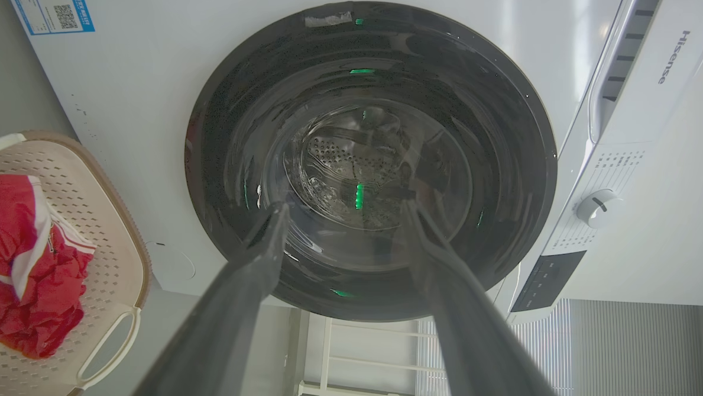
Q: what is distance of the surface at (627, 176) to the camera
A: 385 mm.
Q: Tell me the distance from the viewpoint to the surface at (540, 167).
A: 346 mm.
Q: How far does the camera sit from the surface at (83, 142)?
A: 455 mm.
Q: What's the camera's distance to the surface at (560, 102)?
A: 332 mm.
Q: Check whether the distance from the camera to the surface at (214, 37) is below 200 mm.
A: No.
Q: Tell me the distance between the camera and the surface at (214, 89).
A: 337 mm.
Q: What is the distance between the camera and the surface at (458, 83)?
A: 313 mm.
